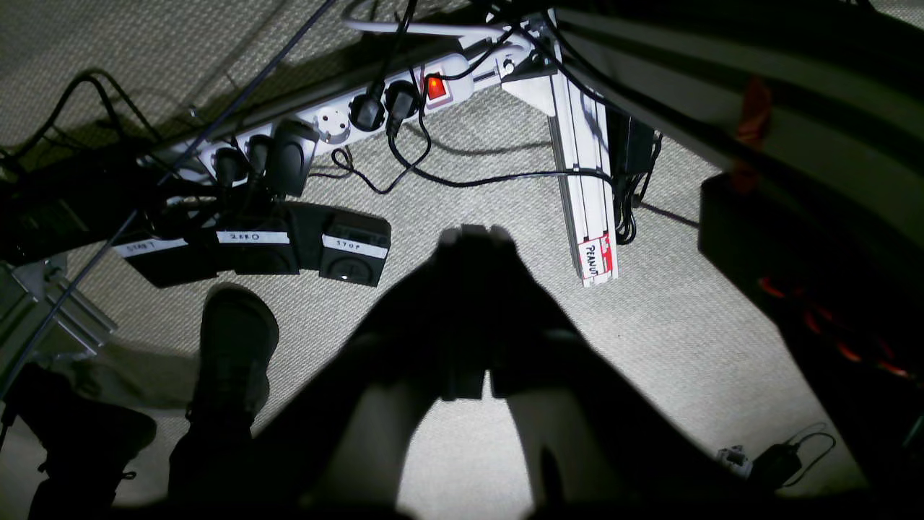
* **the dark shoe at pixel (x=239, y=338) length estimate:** 8.5 inches
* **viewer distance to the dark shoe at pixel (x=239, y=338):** 24.7 inches
